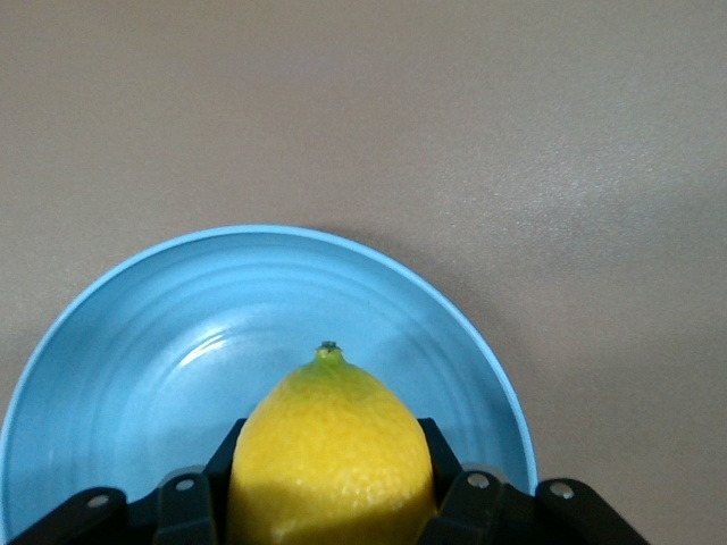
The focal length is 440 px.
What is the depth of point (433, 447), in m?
0.13
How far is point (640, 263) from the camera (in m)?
0.18
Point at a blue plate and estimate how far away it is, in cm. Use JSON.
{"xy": [167, 351], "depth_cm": 17.8}
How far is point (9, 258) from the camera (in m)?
0.19
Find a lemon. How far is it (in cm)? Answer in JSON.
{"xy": [332, 462], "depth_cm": 10.5}
